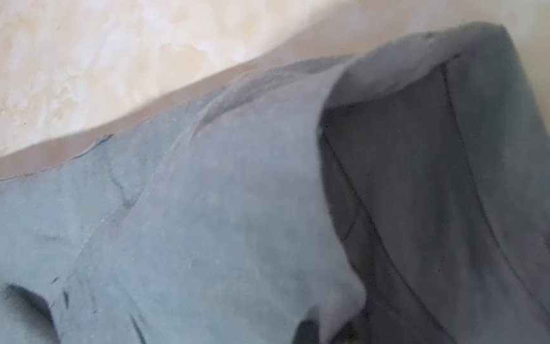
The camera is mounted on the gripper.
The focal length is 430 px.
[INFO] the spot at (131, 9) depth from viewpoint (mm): 237
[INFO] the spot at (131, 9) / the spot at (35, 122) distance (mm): 100
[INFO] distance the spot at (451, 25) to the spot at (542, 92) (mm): 36
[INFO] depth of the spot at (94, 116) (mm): 252
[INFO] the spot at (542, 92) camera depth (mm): 125
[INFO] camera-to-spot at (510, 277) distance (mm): 122
